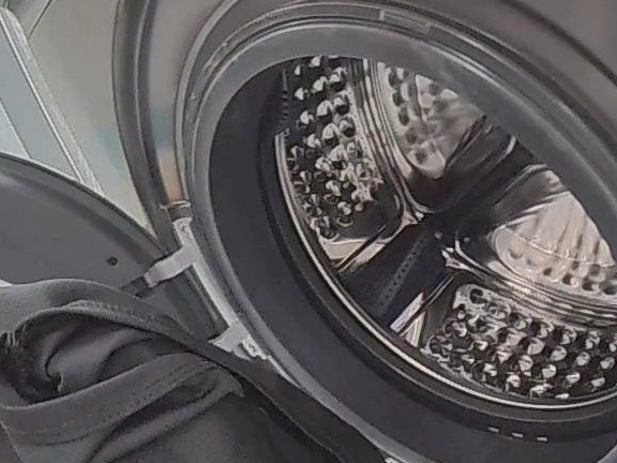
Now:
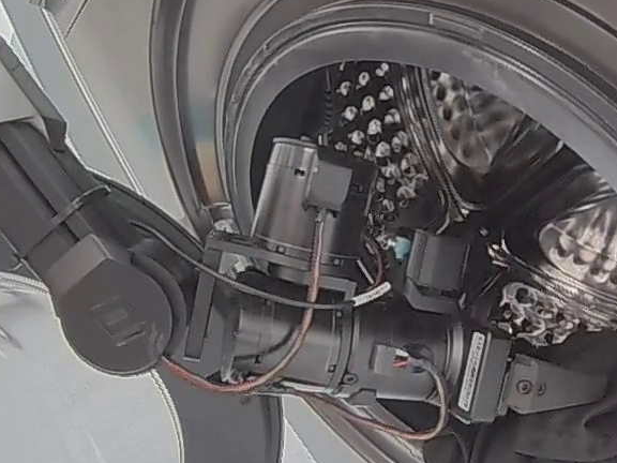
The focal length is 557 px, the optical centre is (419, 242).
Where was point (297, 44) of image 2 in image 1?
[256, 42]
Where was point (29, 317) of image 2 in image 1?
out of view
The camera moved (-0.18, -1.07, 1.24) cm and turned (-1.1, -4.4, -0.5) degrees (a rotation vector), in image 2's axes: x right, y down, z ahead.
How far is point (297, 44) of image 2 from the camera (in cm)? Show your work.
Match in image 1: (256, 42)
Lens distortion: too large to triangulate
Depth by eye ≈ 23.6 cm
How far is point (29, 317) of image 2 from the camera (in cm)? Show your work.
Match in image 1: out of view, so can't triangulate
Depth by eye ≈ 35.3 cm
